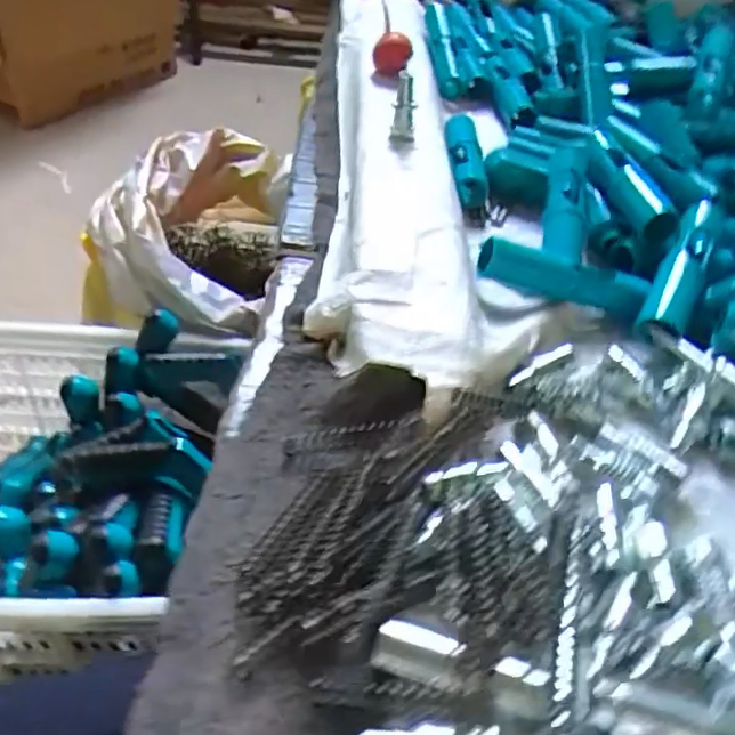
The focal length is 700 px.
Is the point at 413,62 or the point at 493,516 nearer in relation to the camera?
the point at 493,516

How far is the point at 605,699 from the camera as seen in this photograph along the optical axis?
0.282 metres

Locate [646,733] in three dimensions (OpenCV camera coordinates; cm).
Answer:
(10.9, 14.4, 27.4)

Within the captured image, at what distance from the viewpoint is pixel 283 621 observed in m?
0.298

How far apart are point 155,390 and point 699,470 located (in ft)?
2.128

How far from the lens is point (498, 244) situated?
460mm

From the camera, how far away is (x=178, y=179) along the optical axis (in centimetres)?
103.5

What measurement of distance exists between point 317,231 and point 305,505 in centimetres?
25.7

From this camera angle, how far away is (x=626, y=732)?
274mm

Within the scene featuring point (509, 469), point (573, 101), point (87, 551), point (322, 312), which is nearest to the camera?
point (509, 469)

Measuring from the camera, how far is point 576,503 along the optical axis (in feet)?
1.156

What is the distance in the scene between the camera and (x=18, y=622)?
60.3cm

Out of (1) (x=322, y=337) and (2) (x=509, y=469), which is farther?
(1) (x=322, y=337)

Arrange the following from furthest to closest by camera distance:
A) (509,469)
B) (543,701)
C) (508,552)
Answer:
(509,469), (508,552), (543,701)

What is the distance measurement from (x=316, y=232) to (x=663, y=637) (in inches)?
14.23

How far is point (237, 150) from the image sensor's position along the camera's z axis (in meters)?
1.086

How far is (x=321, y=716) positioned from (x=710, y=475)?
0.257m

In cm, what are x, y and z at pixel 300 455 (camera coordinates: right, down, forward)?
(-3.6, 4.7, 37.4)

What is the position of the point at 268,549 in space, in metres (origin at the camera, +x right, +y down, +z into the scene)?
(-0.047, 0.086, 0.329)

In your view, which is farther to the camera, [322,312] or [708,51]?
[708,51]

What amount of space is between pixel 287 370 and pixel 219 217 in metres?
0.820

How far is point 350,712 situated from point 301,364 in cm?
20.1

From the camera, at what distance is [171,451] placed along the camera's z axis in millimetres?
708
